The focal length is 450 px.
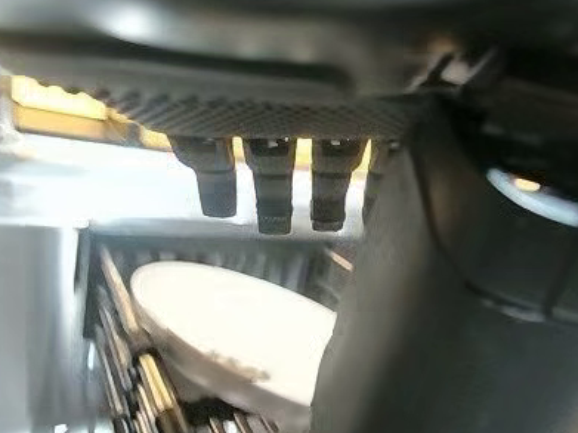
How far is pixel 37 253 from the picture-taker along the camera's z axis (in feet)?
1.120

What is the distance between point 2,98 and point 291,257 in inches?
10.44

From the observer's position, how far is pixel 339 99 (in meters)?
0.062

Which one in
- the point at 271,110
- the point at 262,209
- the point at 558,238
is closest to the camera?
the point at 558,238

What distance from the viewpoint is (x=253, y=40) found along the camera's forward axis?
0.053 metres

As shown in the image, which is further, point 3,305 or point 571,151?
point 3,305

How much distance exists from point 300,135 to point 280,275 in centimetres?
39.4

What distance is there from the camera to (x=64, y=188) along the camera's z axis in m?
0.339

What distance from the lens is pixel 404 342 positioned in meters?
0.058

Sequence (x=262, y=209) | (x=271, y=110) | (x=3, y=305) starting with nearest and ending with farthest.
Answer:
(x=271, y=110) → (x=262, y=209) → (x=3, y=305)

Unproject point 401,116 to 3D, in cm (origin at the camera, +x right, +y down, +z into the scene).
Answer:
(1.6, -1.4, 6.5)

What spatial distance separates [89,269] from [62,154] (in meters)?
0.083

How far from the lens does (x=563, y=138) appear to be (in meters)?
0.053

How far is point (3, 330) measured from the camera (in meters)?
0.347

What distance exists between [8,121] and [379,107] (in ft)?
1.108

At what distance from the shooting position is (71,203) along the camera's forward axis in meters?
0.343

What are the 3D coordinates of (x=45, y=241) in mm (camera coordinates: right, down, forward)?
(-174, 19, 341)

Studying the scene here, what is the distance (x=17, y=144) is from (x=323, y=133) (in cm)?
32.0

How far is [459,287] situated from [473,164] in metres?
0.014

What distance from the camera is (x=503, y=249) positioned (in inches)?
1.90

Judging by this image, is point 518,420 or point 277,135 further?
point 277,135

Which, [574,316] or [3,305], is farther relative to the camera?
[3,305]

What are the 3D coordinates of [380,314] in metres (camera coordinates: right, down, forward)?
(0.013, 0.014, 0.061)
